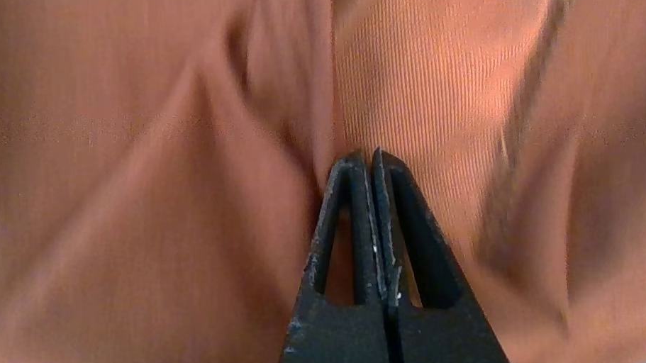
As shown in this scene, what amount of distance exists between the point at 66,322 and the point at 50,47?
76mm

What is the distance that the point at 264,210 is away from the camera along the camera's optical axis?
127mm

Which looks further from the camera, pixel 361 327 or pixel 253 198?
pixel 253 198

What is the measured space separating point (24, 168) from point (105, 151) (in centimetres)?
2.3

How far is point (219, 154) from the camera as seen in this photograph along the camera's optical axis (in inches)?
5.00

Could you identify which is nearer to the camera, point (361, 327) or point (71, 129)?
point (361, 327)

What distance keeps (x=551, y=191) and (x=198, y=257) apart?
0.328ft

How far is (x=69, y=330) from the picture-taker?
5.08 inches

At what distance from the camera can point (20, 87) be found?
12.5cm

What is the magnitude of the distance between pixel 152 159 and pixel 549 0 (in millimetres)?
116

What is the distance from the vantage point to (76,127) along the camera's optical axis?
0.13 m

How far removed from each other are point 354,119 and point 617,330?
9.4 cm

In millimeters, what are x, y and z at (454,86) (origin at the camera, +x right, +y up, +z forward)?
(35, 25, 121)

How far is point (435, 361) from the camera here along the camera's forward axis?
2.89 inches

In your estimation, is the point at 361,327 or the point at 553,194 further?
the point at 553,194

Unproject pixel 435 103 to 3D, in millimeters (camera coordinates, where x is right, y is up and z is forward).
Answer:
(30, 21, 121)

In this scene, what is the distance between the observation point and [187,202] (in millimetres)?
129

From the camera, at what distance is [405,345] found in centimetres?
7.6

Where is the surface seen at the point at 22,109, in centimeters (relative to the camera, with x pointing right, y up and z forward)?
(-8.4, 2.0, 12.6)

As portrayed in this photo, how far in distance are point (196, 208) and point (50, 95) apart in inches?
1.99

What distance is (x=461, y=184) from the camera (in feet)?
0.41
